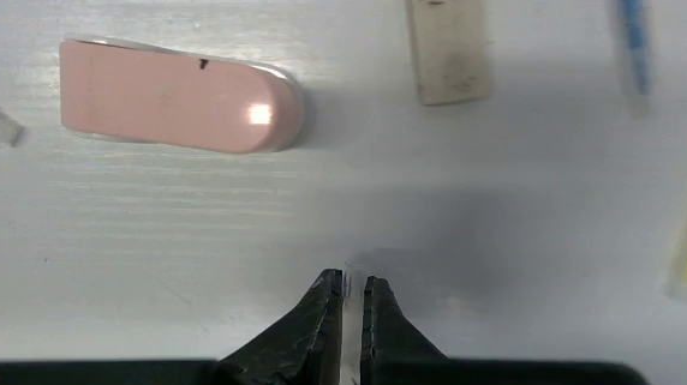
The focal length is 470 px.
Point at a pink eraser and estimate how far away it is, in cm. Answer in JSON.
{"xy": [159, 96], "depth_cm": 11.6}
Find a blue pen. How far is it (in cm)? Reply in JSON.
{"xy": [631, 4], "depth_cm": 14.8}
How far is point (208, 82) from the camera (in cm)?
11.3
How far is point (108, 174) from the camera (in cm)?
15.3
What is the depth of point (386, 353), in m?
0.085
